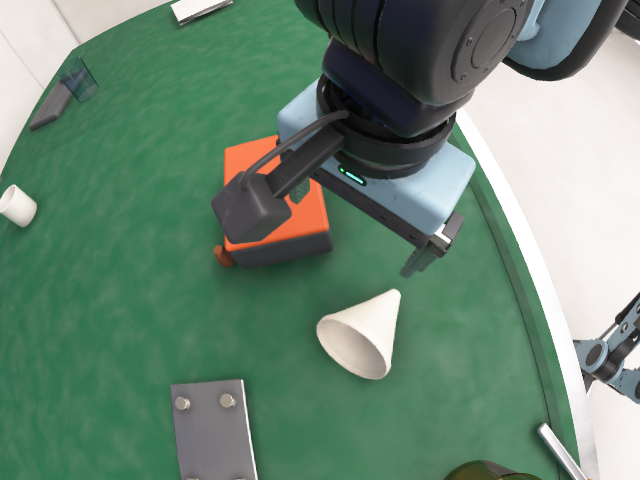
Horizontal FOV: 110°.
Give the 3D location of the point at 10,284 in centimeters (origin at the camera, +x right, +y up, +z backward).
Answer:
(-64.5, -9.3, -47.4)

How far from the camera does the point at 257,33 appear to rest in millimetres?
837

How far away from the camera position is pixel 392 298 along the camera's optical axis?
1.148 ft

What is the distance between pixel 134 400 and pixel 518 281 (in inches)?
20.21

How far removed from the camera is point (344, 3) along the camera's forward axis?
8.4 centimetres

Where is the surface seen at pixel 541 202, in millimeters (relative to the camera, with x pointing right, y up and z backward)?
(1041, 176, -1314)

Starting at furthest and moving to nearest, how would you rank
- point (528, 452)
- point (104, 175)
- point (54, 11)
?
point (54, 11), point (104, 175), point (528, 452)

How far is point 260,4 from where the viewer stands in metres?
0.951

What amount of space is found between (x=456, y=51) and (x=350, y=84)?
0.204 feet

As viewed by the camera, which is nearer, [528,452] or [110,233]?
[528,452]

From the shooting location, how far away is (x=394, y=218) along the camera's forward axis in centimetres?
19.0

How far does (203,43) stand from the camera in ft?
2.841

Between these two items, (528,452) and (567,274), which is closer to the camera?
(528,452)

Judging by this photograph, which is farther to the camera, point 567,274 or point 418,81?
point 567,274

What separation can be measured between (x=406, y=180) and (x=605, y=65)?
3156mm

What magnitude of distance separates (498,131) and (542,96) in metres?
0.561

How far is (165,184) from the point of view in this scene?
1.669 feet

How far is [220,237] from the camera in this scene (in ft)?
1.462

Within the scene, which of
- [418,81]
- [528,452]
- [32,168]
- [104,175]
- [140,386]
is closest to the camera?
[418,81]

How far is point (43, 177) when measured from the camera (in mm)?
602

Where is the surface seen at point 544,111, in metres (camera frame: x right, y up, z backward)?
(1.343, 0.769, -1.567)

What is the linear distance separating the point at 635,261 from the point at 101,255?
2.002 metres

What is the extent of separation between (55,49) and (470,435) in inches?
105.30
